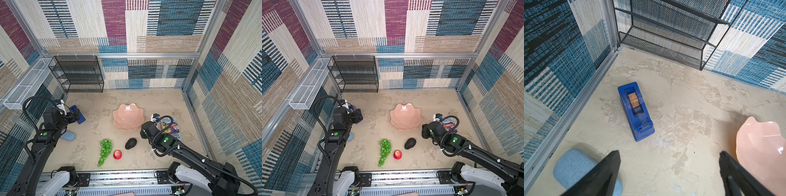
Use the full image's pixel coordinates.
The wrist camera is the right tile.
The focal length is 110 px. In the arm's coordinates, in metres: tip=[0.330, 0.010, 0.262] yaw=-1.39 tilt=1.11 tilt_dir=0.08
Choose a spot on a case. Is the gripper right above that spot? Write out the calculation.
Case: pixel (573, 164)
Where the gripper would land: (648, 173)
Gap right in the picture ≈ -0.165 m
Gap up in the picture ≈ 0.013 m
Picture right, in the arm's axes = (cos(yaw), sin(yaw)) = (cos(-1.39), sin(-1.39)) = (0.180, -0.984)
Picture up, in the arm's axes = (-sin(yaw), cos(yaw)) = (0.984, 0.180)
Move = gap right * picture right + gap up * picture up = -0.165 * (0.180, -0.984) + 0.013 * (0.984, 0.180) = (-0.017, 0.165) m
Goal = tip + move = (0.330, 0.010) + (-0.017, 0.165) = (0.313, 0.175) m
Distance to move = sqrt((-0.017)^2 + 0.165^2) = 0.166 m
Lined up (within 0.02 m)? 0.166 >= 0.02, so no
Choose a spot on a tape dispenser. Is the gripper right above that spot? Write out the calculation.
Tape dispenser: pixel (636, 110)
Where the gripper would land: (648, 173)
Gap right in the picture ≈ -0.054 m
Gap up in the picture ≈ 0.140 m
Picture right, in the arm's axes = (cos(yaw), sin(yaw)) = (cos(-1.39), sin(-1.39)) = (0.180, -0.984)
Picture up, in the arm's axes = (-sin(yaw), cos(yaw)) = (0.984, 0.180)
Move = gap right * picture right + gap up * picture up = -0.054 * (0.180, -0.984) + 0.140 * (0.984, 0.180) = (0.128, 0.078) m
Goal = tip + move = (0.330, 0.010) + (0.128, 0.078) = (0.458, 0.088) m
Distance to move = sqrt(0.128^2 + 0.078^2) = 0.150 m
Lined up (within 0.02 m)? 0.150 >= 0.02, so no
